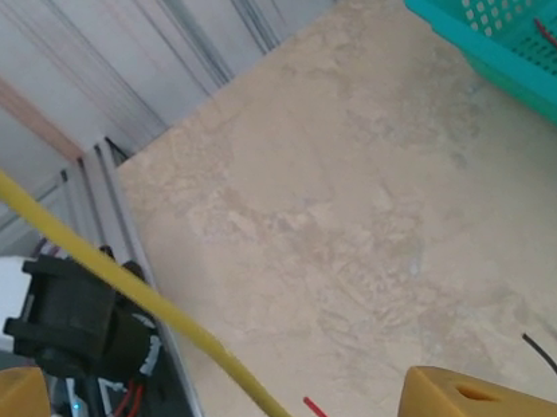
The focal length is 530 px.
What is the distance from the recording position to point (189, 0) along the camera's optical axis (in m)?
0.622

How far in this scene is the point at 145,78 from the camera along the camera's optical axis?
0.665 meters

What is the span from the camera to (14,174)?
67.5 cm

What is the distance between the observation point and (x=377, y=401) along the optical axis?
39.6 centimetres

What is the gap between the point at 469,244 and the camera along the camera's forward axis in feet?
1.402

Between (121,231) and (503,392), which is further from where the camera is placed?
(121,231)

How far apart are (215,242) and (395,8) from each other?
1.051 ft

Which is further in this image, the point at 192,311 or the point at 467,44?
the point at 192,311

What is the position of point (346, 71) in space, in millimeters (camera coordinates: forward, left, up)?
(572, -72, 146)

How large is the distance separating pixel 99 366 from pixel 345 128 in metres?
0.319

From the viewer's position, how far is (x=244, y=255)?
507mm

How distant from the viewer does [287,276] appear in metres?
0.478

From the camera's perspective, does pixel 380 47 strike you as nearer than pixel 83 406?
No

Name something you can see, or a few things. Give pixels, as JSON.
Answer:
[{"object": "yellow cable", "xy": [128, 291]}]

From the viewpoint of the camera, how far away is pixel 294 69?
60.7 cm

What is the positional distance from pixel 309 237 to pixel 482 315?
15.8 centimetres

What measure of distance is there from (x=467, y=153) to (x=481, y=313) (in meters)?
0.140

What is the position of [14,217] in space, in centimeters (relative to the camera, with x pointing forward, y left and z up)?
(69.3, 36.4, -1.3)
